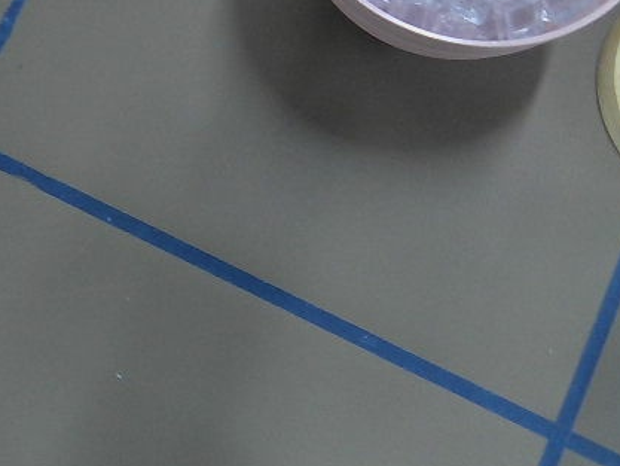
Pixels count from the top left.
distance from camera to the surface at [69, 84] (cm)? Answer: 40.3 cm or so.
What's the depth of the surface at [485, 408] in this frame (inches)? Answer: The depth is 16.1 in.
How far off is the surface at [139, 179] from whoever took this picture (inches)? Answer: 15.8 in, roughly.
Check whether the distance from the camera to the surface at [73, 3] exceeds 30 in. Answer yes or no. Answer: No
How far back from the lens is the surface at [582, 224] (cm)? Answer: About 42.5 cm.
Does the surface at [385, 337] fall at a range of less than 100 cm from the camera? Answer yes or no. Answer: Yes
